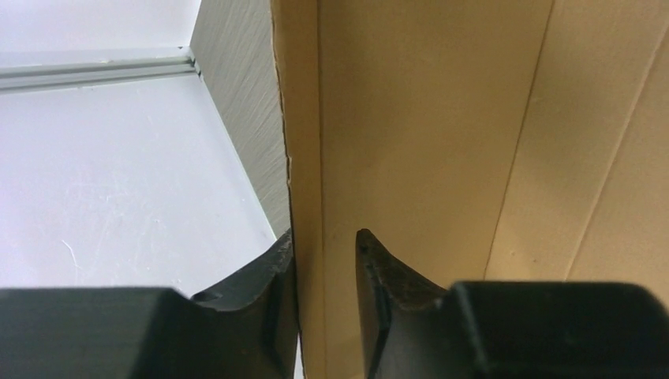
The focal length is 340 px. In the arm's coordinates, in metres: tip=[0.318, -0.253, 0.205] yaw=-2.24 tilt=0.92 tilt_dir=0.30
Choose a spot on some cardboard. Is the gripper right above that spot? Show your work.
Cardboard: pixel (419, 80)
Where the gripper would land: (438, 182)
Gap right in the picture ≈ -0.002 m
Gap up in the picture ≈ 0.059 m
Picture right, in the arm's axes = (cos(yaw), sin(yaw)) = (cos(-2.24), sin(-2.24)) = (-0.620, -0.784)
Picture up, in the arm's axes = (-sin(yaw), cos(yaw)) = (0.784, -0.620)
Move = gap right · picture right + gap up · picture up = -0.002 · (-0.620, -0.784) + 0.059 · (0.784, -0.620) = (0.047, -0.035) m
New position = tip + move = (0.318, -0.253) + (0.047, -0.035) = (0.365, -0.288) m
Distance to move = √(0.047² + (-0.035)²) = 0.059 m
Lined up (within 0.02 m)? 0.059 ≥ 0.02, so no
